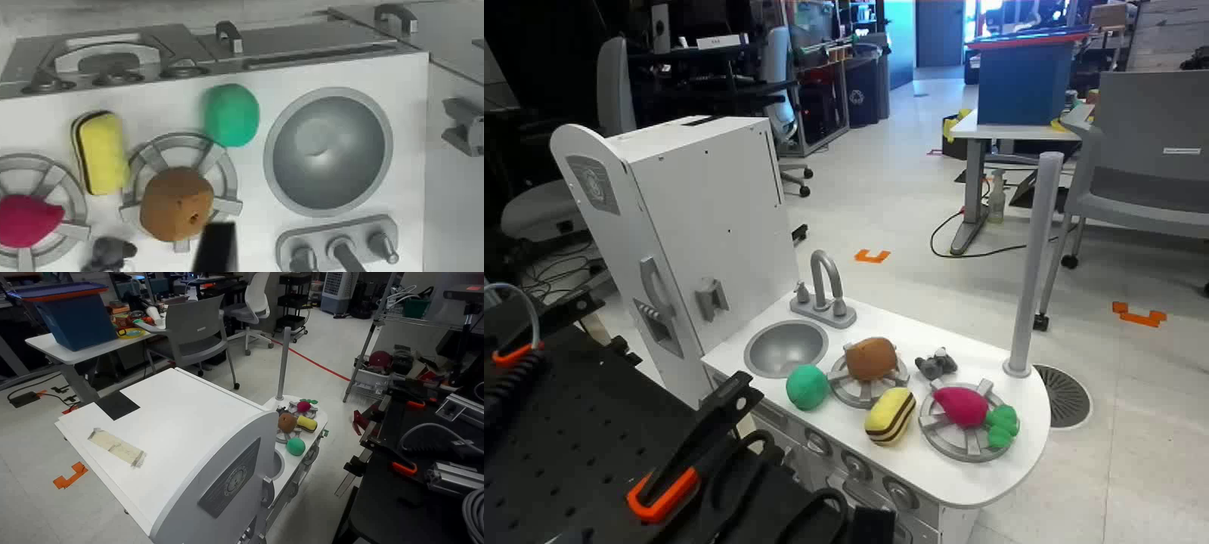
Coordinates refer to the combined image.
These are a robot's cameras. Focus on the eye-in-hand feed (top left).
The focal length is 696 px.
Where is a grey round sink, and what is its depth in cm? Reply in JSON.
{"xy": [328, 158], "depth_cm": 86.0}
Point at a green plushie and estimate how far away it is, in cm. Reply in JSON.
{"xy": [232, 115], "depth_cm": 76.3}
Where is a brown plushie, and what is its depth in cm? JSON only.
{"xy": [175, 203], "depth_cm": 75.2}
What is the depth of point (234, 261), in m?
0.143
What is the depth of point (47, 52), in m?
0.937
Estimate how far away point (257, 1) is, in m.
1.212
